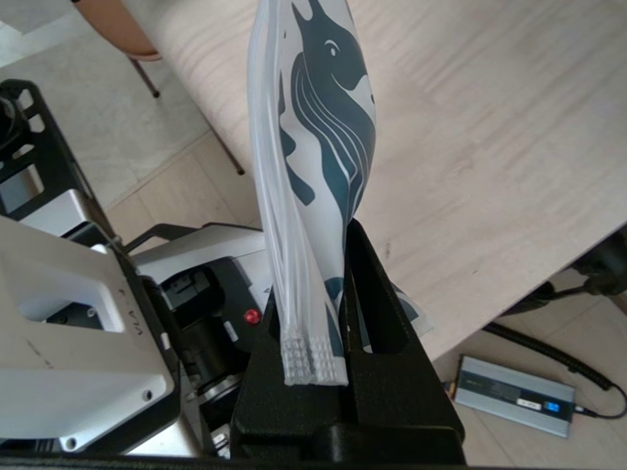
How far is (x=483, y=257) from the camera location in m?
0.263

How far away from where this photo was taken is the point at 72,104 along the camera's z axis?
136.5cm

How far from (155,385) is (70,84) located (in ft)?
4.424

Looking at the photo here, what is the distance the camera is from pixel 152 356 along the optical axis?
44.0cm

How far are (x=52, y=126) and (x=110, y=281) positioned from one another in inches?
10.41

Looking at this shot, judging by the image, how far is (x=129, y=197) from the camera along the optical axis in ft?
4.027

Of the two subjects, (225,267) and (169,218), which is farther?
(169,218)

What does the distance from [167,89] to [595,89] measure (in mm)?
1261

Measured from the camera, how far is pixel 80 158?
51.21 inches

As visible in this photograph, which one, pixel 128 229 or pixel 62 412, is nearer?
pixel 62 412

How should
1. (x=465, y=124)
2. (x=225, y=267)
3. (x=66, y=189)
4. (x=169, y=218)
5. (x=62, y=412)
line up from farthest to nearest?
1. (x=169, y=218)
2. (x=225, y=267)
3. (x=66, y=189)
4. (x=62, y=412)
5. (x=465, y=124)

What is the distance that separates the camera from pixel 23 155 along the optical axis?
54.4cm

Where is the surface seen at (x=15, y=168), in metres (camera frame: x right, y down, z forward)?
(-0.404, -0.090, 0.542)

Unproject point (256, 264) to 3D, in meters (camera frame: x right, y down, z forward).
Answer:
(-0.115, 0.057, 0.830)

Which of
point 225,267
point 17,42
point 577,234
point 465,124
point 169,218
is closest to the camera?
point 577,234

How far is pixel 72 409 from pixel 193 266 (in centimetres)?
50.5

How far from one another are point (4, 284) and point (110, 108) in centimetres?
122.0

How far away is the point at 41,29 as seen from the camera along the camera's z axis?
4.893 feet

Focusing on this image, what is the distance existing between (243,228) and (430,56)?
23.71 inches

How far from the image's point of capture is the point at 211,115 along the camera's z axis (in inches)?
13.22

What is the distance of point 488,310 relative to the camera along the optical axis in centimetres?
25.4

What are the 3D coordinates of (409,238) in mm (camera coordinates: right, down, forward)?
(61, 2, 273)
